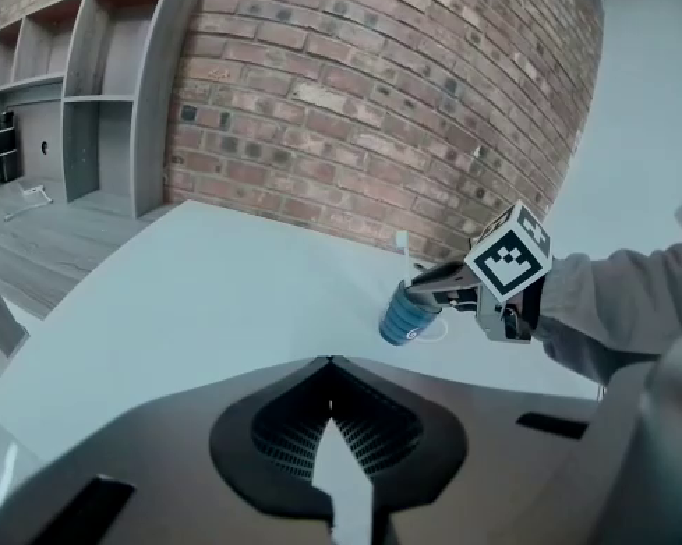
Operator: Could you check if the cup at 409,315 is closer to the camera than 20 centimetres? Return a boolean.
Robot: false
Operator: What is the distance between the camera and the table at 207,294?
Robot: That's 28.3 centimetres.
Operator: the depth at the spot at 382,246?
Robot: I'd say 66.5 centimetres.
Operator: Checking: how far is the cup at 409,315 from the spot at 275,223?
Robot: Approximately 42.4 centimetres.
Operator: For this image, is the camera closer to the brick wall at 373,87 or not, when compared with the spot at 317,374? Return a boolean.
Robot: false
